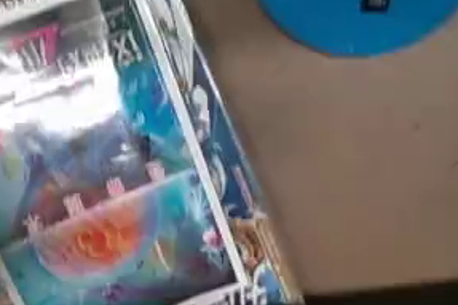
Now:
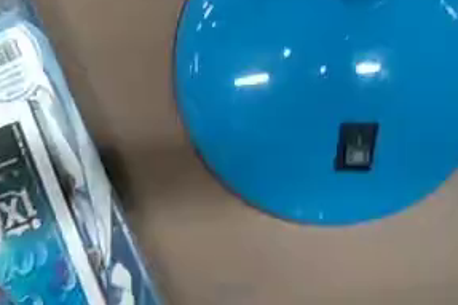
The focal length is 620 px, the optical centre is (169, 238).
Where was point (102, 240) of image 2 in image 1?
[187, 69]
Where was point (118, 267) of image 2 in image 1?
[198, 89]
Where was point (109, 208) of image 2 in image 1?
[191, 45]
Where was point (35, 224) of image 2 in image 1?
[139, 56]
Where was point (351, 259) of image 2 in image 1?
[371, 83]
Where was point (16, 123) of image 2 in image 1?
out of view
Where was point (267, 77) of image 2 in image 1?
out of view
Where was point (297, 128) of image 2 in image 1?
out of view
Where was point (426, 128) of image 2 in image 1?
out of view
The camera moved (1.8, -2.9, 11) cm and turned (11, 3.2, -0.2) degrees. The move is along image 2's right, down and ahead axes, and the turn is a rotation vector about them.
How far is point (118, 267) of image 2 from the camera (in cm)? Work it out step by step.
In image 1: (198, 89)
Lens distortion: small
Corrected for the turn = (198, 89) rotated by (-11, -3.2, 0.2) degrees = (163, 211)
Parallax in y = 211 - 267 = -56 px
Pixels from centre = 211 - 238 = -27 px
Depth = (focal length * move down - pixels from centre * move ahead) / parallax = (620 * (-2.9) - (-27) * 11) / (-56) = (-1798 - (-297)) / (-56) = -1501 / (-56) = 26.8 cm
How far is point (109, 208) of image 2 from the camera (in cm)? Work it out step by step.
In image 1: (191, 45)
Lens distortion: small
Corrected for the turn = (191, 45) rotated by (-11, -3.2, 0.2) degrees = (157, 170)
Parallax in x = 157 - 109 = 48 px
Pixels from centre = 157 - 169 = -12 px
Depth = (focal length * move right - pixels from centre * move ahead) / parallax = (620 * 1.8 - (-12) * 11) / 48 = (1116 - (-132)) / 48 = 1248 / 48 = 26.0 cm
